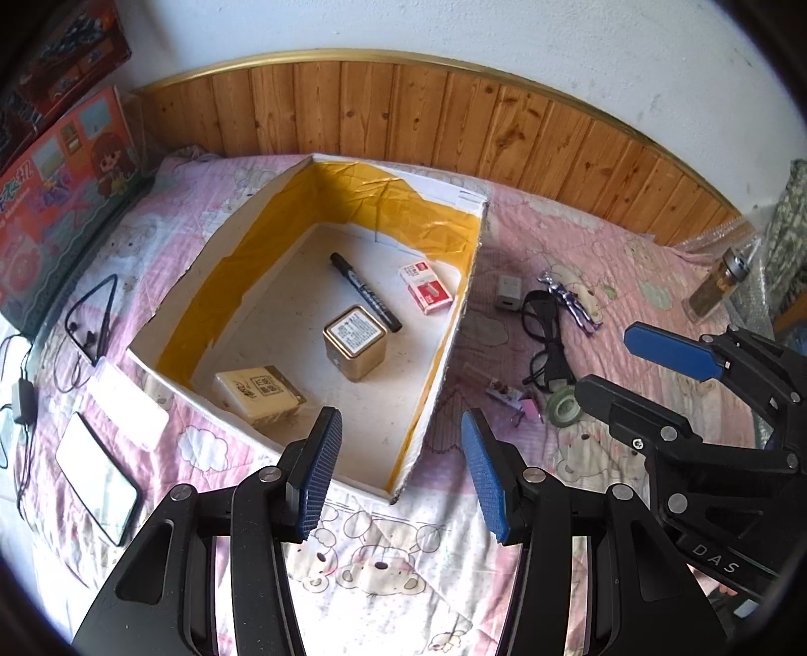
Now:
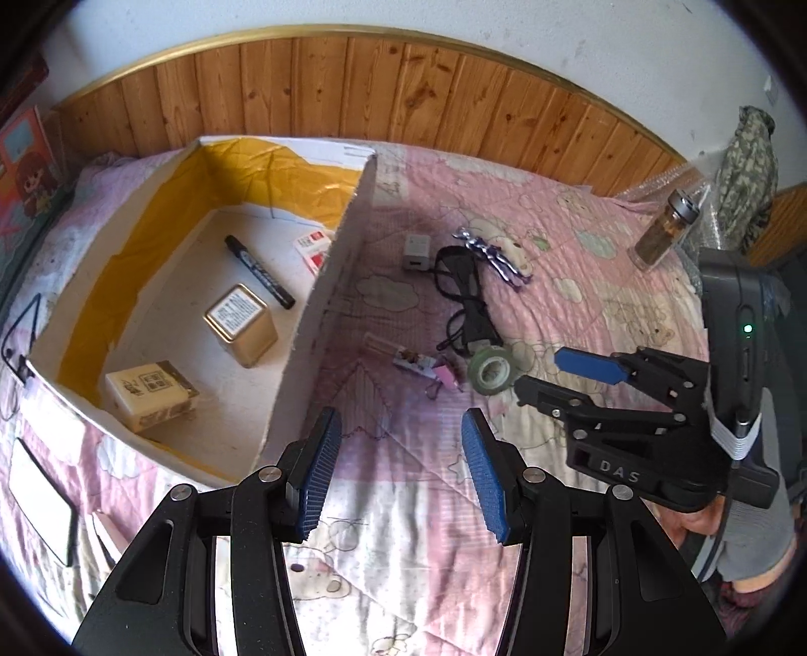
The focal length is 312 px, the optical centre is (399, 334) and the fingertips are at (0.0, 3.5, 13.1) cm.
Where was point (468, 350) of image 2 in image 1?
[548, 387]
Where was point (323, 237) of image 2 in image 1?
[427, 268]
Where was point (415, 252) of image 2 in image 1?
[508, 293]
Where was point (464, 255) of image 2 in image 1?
[548, 300]
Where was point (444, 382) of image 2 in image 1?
[526, 413]
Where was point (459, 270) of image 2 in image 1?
[544, 314]
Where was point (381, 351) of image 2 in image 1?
[476, 380]
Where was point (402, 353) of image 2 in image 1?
[494, 385]
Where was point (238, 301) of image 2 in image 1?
[358, 322]
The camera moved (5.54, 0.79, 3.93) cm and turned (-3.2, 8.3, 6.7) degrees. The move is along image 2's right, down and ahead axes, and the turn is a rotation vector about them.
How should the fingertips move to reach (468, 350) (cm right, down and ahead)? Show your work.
Match in image 1: (548, 387)
Lens distortion: too large to triangulate
Depth by eye ≈ 29.5 cm
Right of the camera ≈ 6.7 cm
Down from the camera ≈ 1.5 cm
From the fingertips = (right, down, depth) − fingertips = (6.7, 1.5, 29.5) − (0.0, 3.5, 13.1) = (6.7, -2.0, 16.4) cm
Between the fingers? no
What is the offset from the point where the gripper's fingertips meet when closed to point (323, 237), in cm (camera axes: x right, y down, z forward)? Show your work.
Match in image 1: (427, 268)
Lens distortion: too large to triangulate
Depth by eye ≈ 33.1 cm
Right of the camera ≈ -8.5 cm
Down from the camera ≈ -10.9 cm
From the fingertips = (right, down, depth) − fingertips = (-8.5, -10.9, 33.1) − (0.0, 3.5, 13.1) = (-8.5, -14.4, 20.0) cm
Between the fingers? no
